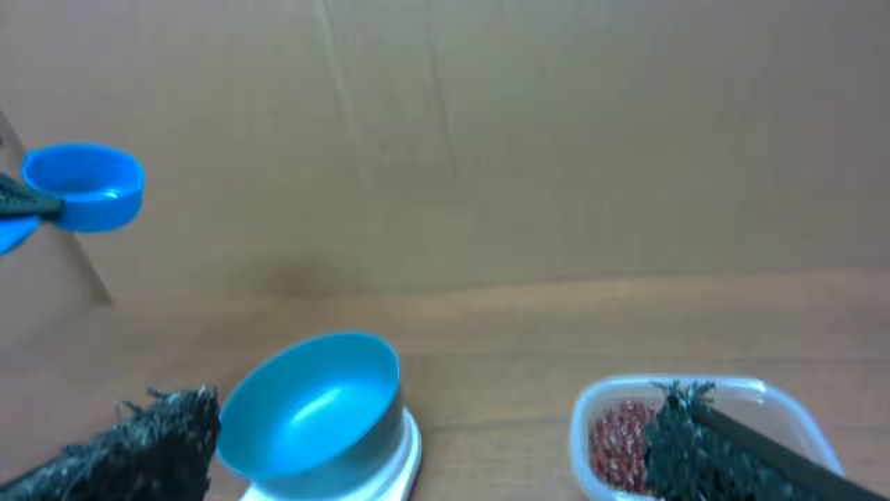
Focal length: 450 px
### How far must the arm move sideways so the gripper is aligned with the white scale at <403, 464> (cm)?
left 3.5

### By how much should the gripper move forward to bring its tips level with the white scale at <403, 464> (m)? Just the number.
0.215

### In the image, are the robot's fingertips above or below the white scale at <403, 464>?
above

